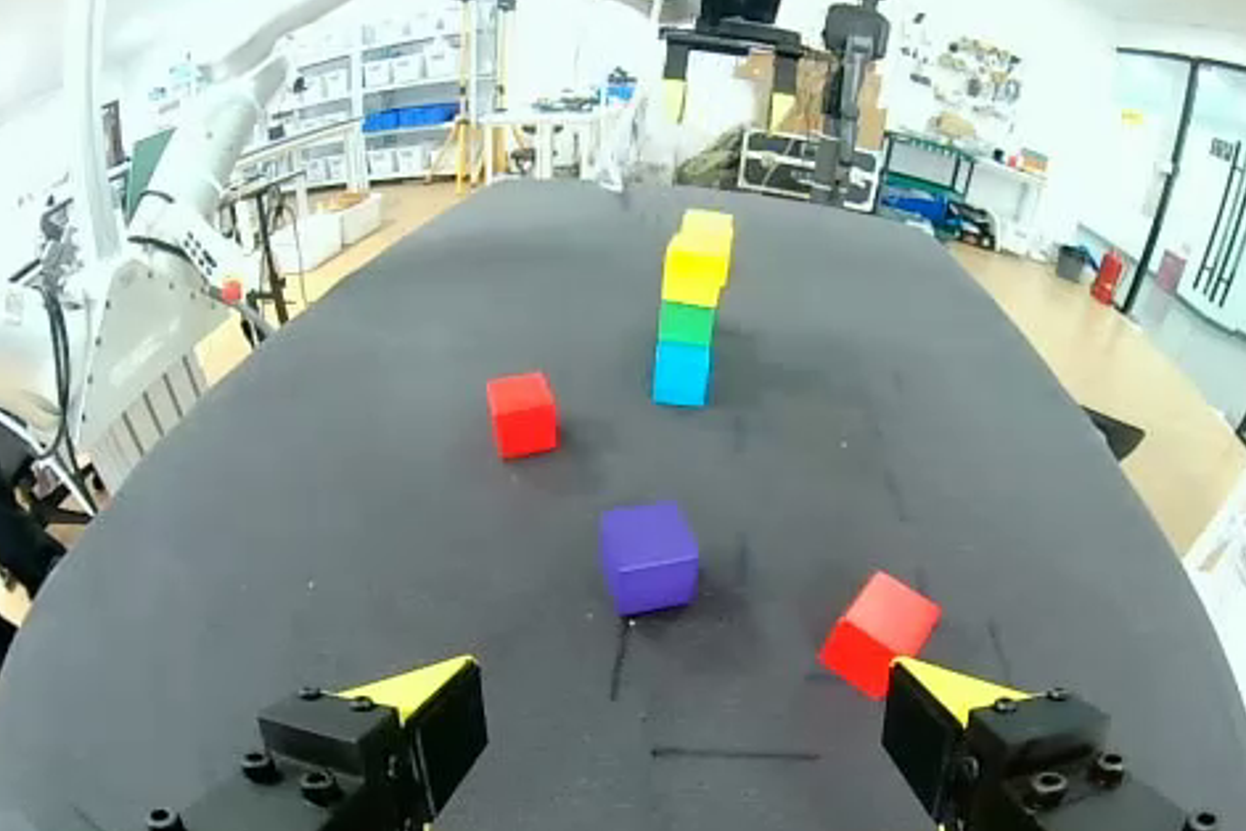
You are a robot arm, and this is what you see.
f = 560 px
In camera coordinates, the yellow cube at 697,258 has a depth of 27.6 centimeters.
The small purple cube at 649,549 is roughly 3.4 centimeters across.
